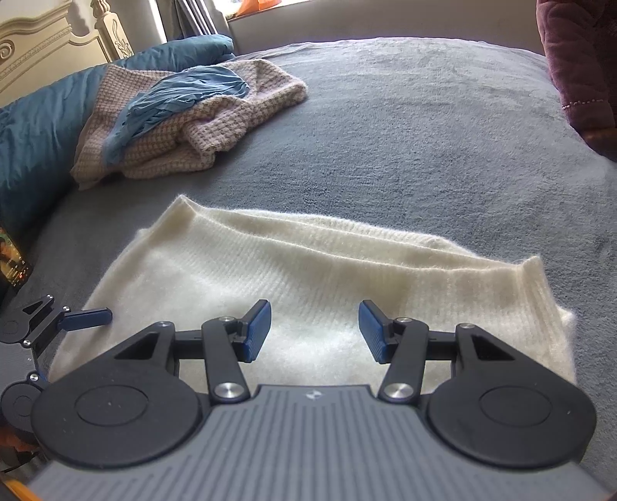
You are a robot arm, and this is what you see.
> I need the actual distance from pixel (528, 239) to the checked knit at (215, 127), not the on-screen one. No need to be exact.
39cm
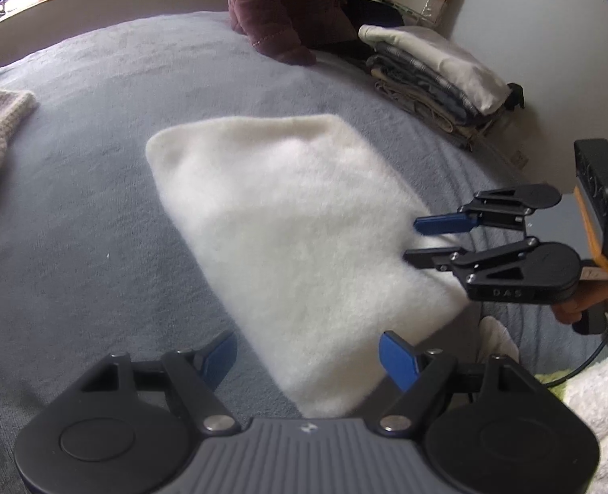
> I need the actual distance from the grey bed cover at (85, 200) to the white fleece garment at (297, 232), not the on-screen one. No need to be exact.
21cm
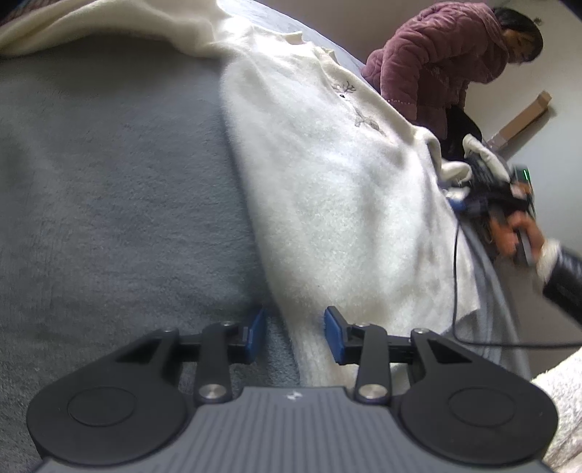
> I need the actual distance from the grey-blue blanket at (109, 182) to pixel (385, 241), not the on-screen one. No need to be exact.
24cm
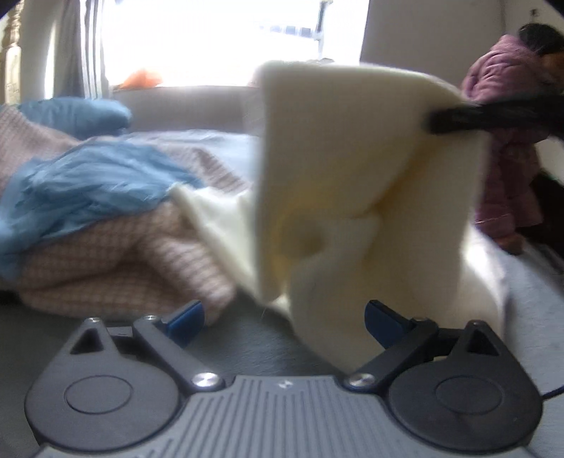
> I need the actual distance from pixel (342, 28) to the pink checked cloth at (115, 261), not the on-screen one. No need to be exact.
192cm
